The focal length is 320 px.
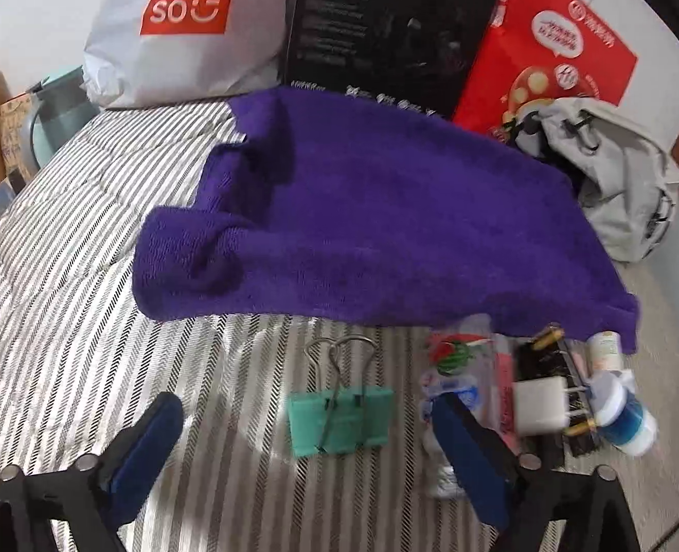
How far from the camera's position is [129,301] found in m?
0.139

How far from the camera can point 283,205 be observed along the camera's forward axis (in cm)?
19.7

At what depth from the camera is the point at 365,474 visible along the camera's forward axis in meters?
0.114

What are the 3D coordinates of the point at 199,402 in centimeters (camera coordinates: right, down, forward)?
(-6.0, 5.4, 11.8)

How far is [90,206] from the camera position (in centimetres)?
17.6

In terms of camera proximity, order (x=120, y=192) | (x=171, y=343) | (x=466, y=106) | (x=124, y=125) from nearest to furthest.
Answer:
(x=171, y=343)
(x=120, y=192)
(x=124, y=125)
(x=466, y=106)

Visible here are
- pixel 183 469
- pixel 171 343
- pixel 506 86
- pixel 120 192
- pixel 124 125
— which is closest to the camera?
pixel 183 469

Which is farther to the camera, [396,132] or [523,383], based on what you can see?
[396,132]

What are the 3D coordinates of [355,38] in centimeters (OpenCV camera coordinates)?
(2.5, -26.5, 27.8)

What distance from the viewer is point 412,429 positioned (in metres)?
0.131

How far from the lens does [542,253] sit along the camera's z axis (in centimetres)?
23.8

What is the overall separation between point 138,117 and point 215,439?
0.334 m

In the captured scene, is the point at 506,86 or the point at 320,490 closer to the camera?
the point at 320,490

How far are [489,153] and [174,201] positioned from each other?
0.988 feet

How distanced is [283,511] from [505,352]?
0.138 m

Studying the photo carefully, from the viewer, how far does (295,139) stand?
0.248 meters

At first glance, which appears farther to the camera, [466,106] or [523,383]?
[466,106]

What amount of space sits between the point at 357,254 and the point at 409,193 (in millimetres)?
121

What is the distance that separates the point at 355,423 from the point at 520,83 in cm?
39.0

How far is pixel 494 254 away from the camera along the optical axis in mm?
216

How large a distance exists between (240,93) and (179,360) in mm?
307

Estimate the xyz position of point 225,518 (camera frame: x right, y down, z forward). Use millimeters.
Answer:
(-43, 93, 89)

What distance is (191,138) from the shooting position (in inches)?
9.71
